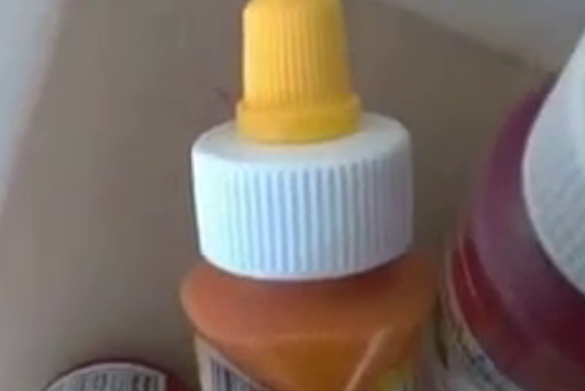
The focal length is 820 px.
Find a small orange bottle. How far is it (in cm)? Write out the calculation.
Location: (311, 288)
Edges: (192, 324), (416, 341)
Size in pixels = sqrt((416 - 192)^2 + (341 - 324)^2) = 225 px
True size: about 2.7 cm
Depth = focal length * true size / size in pixels = 820 * 2.7 / 225 = 9.8 cm
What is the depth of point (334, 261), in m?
0.10
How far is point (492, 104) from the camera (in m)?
0.14
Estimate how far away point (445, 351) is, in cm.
11.4
